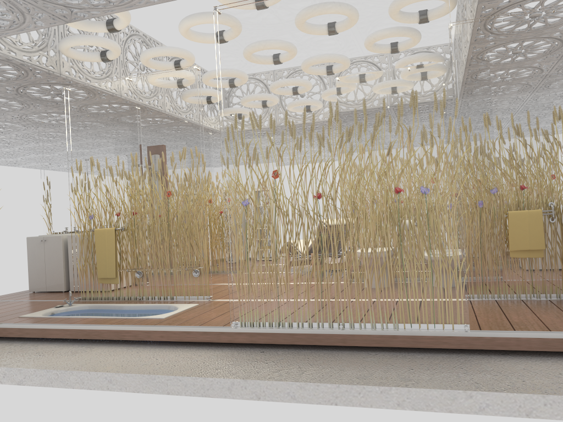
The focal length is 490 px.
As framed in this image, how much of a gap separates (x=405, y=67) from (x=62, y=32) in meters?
4.71

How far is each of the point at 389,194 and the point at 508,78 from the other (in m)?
1.91

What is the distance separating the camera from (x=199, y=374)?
3.31 m

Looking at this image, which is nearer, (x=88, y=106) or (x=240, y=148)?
(x=240, y=148)

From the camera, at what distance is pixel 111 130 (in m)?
5.73

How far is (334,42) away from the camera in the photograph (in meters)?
3.65

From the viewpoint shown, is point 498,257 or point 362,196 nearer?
point 362,196

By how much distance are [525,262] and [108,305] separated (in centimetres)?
430

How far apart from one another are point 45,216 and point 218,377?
18.1 ft

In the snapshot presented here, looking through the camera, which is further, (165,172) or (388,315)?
(165,172)

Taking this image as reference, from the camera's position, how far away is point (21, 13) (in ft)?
14.1

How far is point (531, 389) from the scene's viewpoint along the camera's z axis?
2712 mm

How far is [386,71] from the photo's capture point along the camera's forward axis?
11.6ft

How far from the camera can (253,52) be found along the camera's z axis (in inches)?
151

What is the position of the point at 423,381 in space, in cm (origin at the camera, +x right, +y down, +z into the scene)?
(85, 103, 293)

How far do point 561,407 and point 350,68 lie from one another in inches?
99.6

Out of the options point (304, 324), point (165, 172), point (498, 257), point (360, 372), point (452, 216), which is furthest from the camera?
point (165, 172)

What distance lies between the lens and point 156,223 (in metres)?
5.55

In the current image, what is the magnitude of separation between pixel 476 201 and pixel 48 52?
5.19 meters

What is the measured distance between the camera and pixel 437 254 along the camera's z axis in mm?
3432

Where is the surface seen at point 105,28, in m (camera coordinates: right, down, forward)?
(-1.91, -1.97, 5.27)

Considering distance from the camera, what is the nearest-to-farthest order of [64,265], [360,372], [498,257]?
1. [360,372]
2. [498,257]
3. [64,265]

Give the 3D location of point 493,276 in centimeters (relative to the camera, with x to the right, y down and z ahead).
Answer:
(195, 60, 447)
